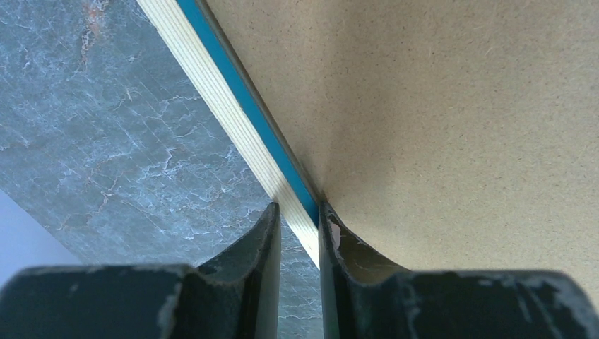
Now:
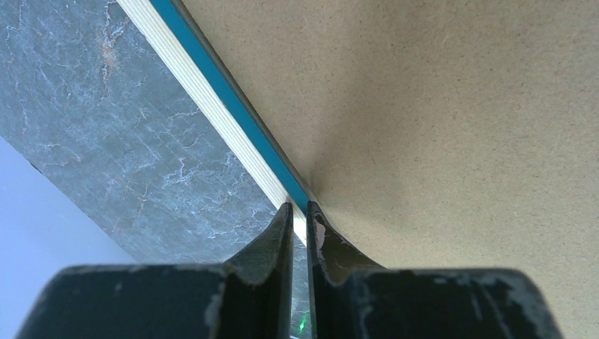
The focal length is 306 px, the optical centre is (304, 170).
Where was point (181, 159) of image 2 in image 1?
[169, 149]
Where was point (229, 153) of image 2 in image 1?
[233, 146]
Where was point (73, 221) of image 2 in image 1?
[3, 217]
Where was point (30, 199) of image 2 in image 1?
out of view
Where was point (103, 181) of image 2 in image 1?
[56, 170]
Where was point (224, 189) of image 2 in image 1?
[217, 185]
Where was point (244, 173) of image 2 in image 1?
[246, 168]
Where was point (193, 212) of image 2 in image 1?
[171, 209]
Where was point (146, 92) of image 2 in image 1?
[139, 69]
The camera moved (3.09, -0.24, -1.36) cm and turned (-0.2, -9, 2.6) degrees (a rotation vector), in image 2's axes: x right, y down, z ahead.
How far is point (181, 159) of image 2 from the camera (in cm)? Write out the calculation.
In image 1: (169, 149)
Lens distortion: small
With the camera's turn undone = (169, 149) rotated by (0.2, 9, -2.6) degrees = (222, 154)
Shift in x = 222 - 181 = 41 px
Pixels from centre = 222 - 304 = -82 px
Depth = (focal length * move right - pixels from centre * move ahead) / shift = (306 * 3.09 - (-82) * (-1.36)) / 41 = (945.54 - 111.52) / 41 = 834.02 / 41 = 20.3 cm
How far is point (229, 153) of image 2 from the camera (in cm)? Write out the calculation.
In image 1: (233, 146)
Lens distortion: small
With the camera's turn undone = (233, 146) rotated by (0.2, 9, -2.6) degrees = (281, 148)
Shift in x = 281 - 229 = 52 px
Pixels from centre = 281 - 304 = -23 px
Depth = (focal length * move right - pixels from centre * move ahead) / shift = (306 * 3.09 - (-23) * (-1.36)) / 52 = (945.54 - 31.28) / 52 = 914.26 / 52 = 17.6 cm
